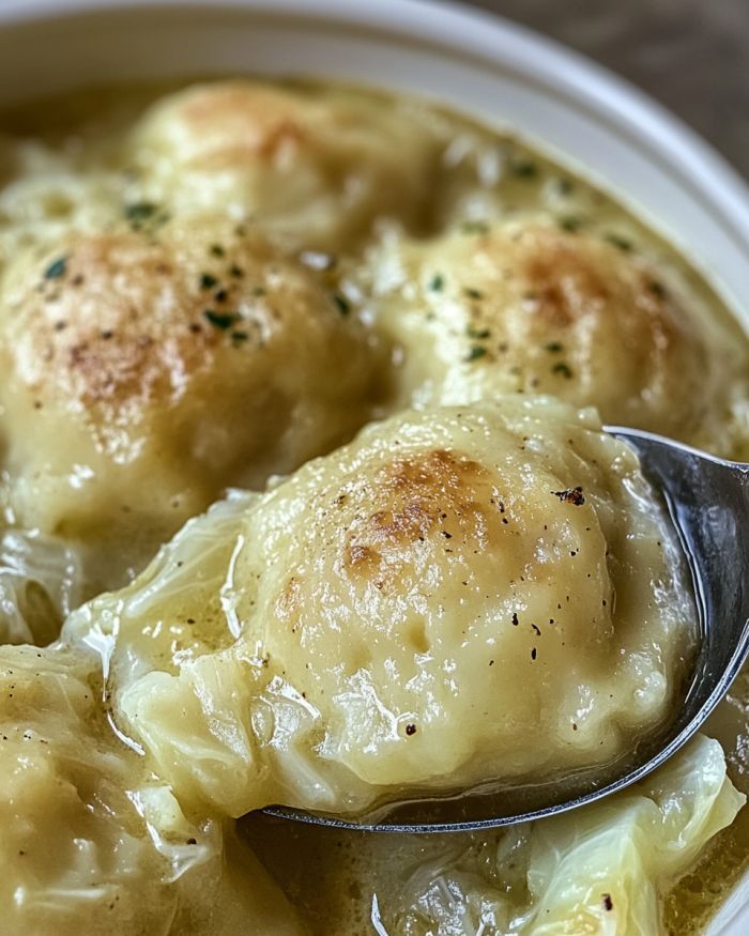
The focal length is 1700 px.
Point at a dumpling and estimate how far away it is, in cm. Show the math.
Location: (406, 619)
Edge pixels: (115, 692), (671, 551)
Apparent span = sqrt((671 - 115)^2 + (692 - 551)^2) = 574 px
Actual span: about 6.2 cm
Depth = focal length * actual span / apparent span = 1700 * 6.2 / 574 = 18.4 cm
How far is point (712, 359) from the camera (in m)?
0.23
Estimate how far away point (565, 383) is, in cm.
21.6
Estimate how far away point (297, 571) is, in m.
0.19
